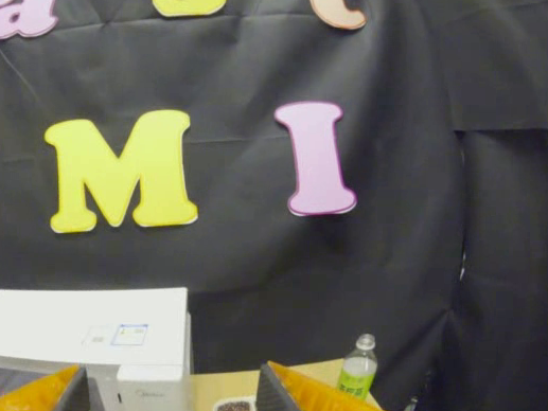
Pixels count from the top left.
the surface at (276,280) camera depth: 0.816 meters
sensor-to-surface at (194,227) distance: 0.780 meters
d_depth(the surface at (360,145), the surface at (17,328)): 0.454 meters
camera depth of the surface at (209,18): 0.752 meters
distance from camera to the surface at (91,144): 0.711 meters
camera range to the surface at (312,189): 0.817 meters
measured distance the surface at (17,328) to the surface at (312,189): 0.699 meters
